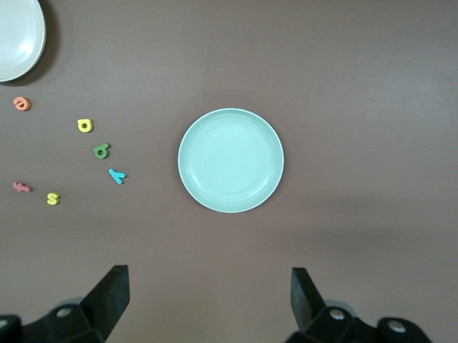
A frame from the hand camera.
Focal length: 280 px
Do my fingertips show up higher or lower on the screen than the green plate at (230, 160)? The fingertips are lower in the picture.
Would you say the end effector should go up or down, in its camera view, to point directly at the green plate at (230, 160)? Up, in its own frame.
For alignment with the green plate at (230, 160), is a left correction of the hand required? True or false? False
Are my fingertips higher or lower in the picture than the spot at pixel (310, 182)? The fingertips are lower in the picture.
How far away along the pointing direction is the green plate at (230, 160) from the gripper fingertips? That'd be 38.2 cm.
